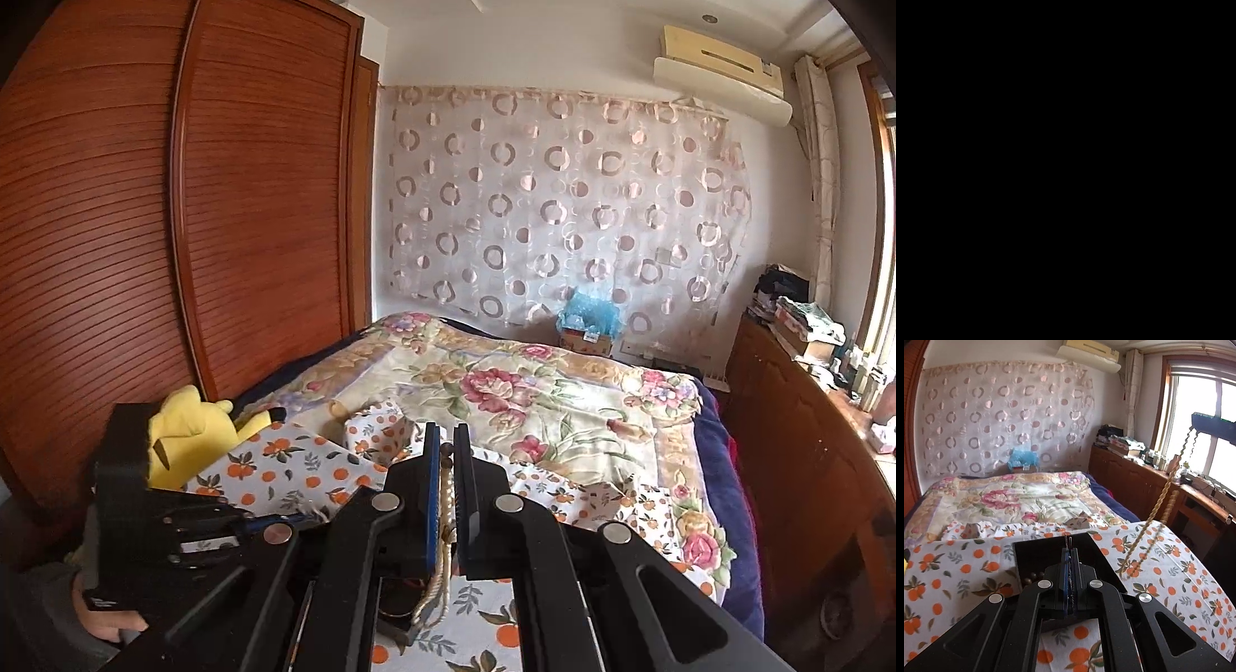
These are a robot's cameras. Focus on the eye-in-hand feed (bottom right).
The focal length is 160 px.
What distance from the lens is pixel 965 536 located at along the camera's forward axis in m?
0.560

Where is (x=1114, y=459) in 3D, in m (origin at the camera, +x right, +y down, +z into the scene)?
(0.540, -0.558, 1.793)

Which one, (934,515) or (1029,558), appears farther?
(934,515)

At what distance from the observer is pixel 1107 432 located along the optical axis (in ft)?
6.242

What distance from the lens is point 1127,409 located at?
5.675 feet

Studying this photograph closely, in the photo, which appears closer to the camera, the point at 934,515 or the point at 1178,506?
the point at 934,515

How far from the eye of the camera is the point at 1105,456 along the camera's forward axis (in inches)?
75.89

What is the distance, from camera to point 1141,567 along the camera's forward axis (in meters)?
0.277

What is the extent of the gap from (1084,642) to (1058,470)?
210.3 cm

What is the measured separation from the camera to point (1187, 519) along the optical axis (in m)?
1.261

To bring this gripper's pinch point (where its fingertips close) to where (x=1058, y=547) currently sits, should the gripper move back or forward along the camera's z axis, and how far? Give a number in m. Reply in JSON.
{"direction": "forward", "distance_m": 0.117}

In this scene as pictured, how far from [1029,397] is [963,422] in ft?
2.736

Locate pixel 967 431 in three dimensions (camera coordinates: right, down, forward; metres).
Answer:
(-1.194, -0.894, 1.402)

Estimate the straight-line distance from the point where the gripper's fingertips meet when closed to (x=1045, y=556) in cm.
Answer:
12.6

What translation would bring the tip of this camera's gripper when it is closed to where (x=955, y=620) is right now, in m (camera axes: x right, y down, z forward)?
(-0.162, 0.117, 0.002)

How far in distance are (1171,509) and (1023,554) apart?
131.4 cm

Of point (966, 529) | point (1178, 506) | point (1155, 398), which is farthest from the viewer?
point (1155, 398)

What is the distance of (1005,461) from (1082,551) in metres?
1.882

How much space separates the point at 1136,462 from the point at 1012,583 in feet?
5.450

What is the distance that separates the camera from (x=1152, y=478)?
1.329 metres

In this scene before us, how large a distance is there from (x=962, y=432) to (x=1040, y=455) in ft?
3.536

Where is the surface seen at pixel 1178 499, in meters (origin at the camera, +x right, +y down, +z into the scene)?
(0.915, -0.064, 1.092)

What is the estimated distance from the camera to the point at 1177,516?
114.9 cm

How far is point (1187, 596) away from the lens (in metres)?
0.211

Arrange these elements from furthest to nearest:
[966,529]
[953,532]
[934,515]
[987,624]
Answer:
[934,515] > [966,529] > [953,532] > [987,624]

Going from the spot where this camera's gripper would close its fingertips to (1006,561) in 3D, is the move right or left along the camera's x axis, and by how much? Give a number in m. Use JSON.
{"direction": "left", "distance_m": 0.111}

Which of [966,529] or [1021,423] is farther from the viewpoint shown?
[1021,423]
